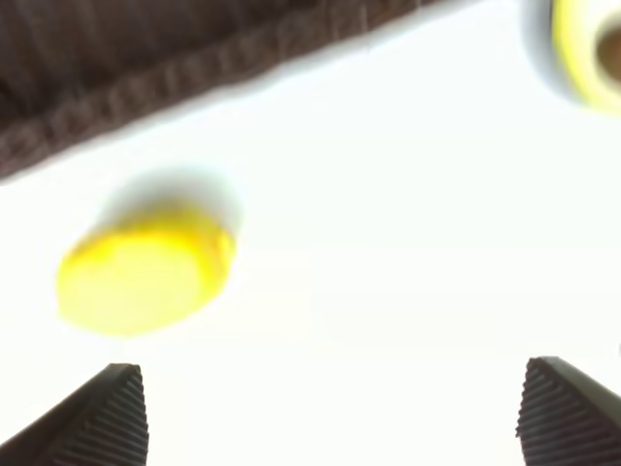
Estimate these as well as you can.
Question: If the end effector should aim straight at the halved avocado, what in-plane move is needed in millimeters? Leave out the unit. Count right and down as positive.
Answer: (127, -58)

Question: remaining end effector advance to the lemon at (149, 271) in millimeters? Leave out the unit.
Answer: 130

Question: Are the gripper and the lemon at (149, 271) aligned to within 43 millimetres? (yes/no)
Answer: no

Question: how far is the halved avocado in front of gripper along the direction its pointing
(in millimeters) Leave out the unit.
Answer: 200

